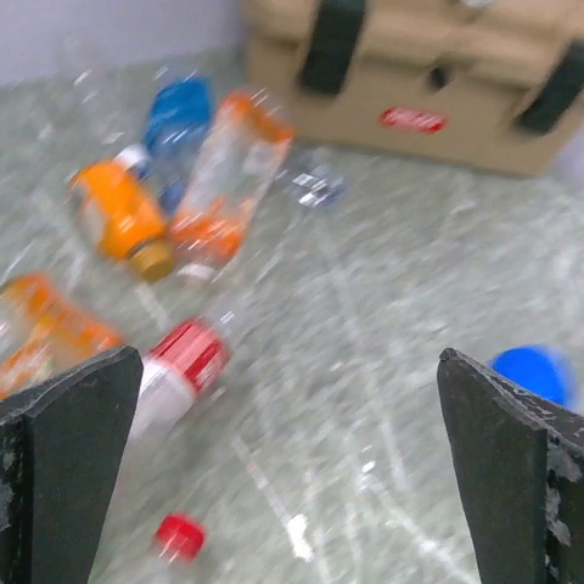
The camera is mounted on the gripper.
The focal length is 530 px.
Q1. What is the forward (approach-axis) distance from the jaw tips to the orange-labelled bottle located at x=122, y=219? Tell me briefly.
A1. Looks like 265 millimeters.

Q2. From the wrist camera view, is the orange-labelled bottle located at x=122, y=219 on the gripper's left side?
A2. Yes.

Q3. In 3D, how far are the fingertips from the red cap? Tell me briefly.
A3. About 253 millimeters straight-line.

